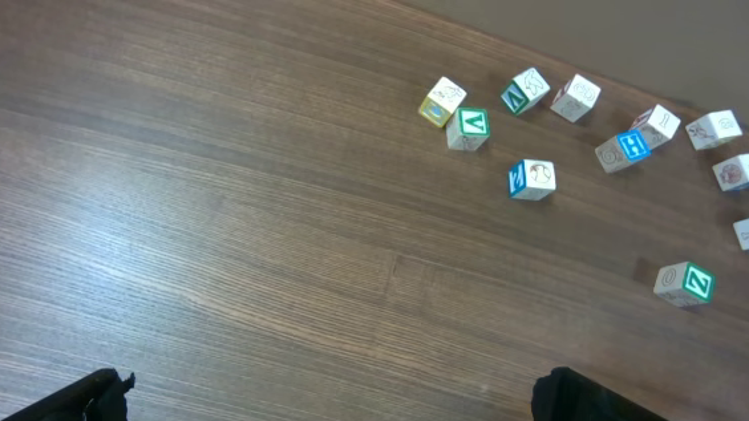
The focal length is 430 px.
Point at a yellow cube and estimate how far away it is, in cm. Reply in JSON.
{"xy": [440, 104], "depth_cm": 42.0}
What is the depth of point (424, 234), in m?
0.408
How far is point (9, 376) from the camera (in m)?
0.324
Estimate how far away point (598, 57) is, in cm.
47.8
